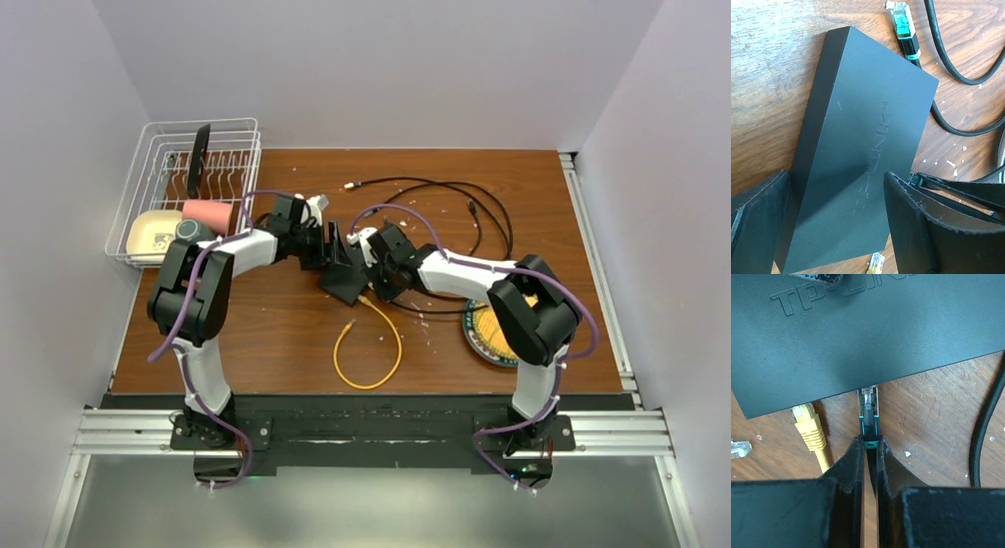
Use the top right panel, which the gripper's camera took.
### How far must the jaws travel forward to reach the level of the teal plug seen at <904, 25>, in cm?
8.7 centimetres

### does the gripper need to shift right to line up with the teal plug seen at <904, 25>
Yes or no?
Yes

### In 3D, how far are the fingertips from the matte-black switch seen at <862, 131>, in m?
0.034 metres

